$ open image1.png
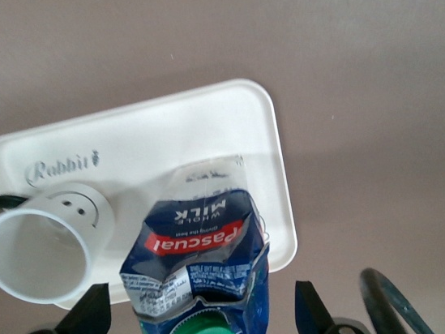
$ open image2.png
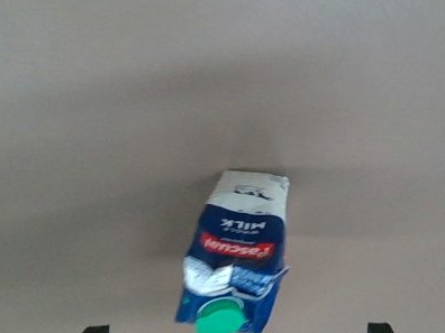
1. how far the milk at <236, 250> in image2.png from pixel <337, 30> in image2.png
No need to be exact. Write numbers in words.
Twenty-five centimetres.
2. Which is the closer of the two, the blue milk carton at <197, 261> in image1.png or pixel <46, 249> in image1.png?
The blue milk carton at <197, 261> in image1.png.
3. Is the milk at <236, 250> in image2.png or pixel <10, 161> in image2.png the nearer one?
The milk at <236, 250> in image2.png.
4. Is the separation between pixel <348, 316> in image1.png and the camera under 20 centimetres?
No.
